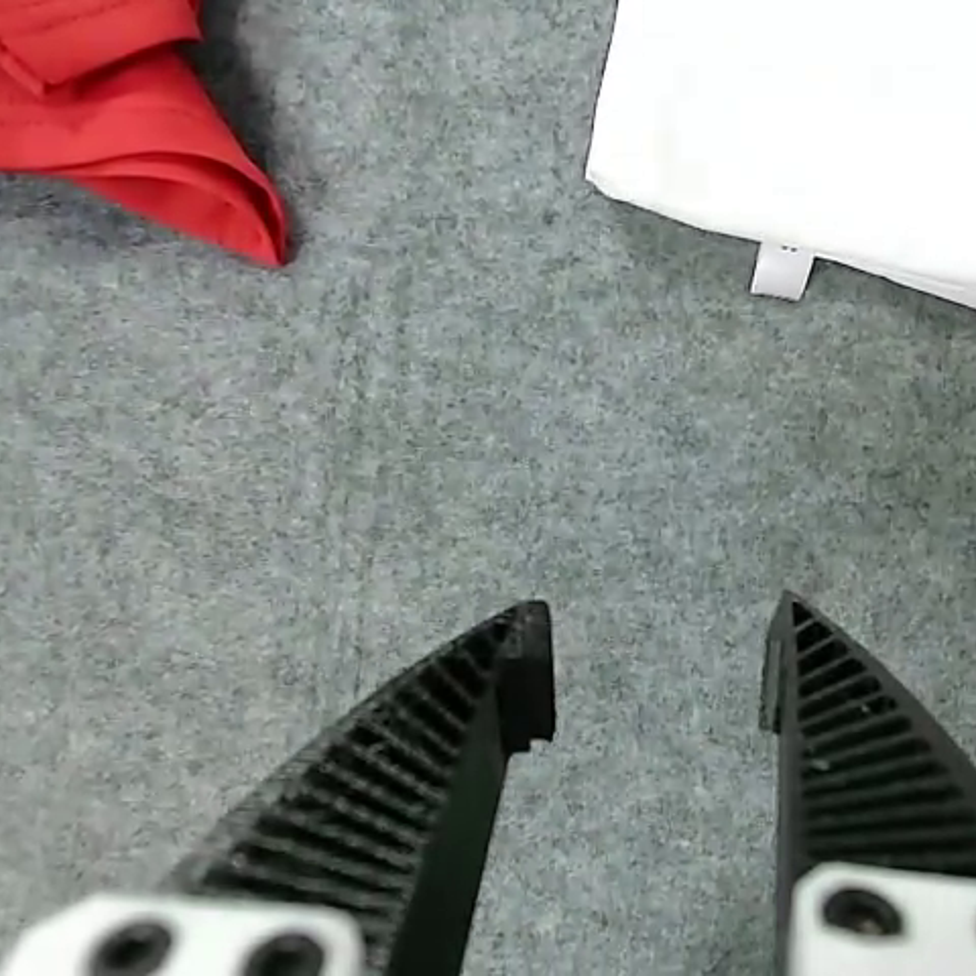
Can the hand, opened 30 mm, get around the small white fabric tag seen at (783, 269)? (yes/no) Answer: Yes.
